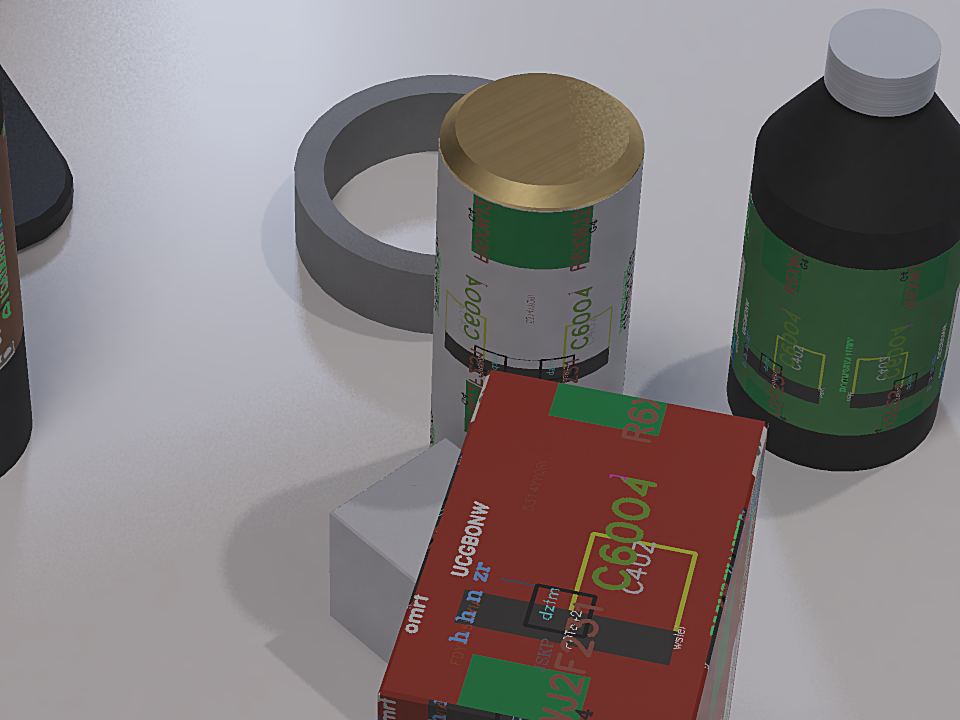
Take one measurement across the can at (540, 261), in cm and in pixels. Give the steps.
True size ≈ 5.2 cm
Opposite edges: (435, 258), (633, 264)
Apparent size = √((633 − 435)² + (264 − 258)²) = 198 px
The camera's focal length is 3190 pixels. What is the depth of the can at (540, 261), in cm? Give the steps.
Distance from the camera = focal length × true size ÷ apparent size = 3190 × 5.2 ÷ 198 = 83.8 cm
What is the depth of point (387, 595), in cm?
84.5
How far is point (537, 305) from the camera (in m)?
0.827
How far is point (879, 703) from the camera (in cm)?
86.0
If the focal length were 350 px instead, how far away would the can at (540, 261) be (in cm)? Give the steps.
Distance from the camera = focal length × true size ÷ apparent size = 350 × 5.2 ÷ 198 = 9.2 cm
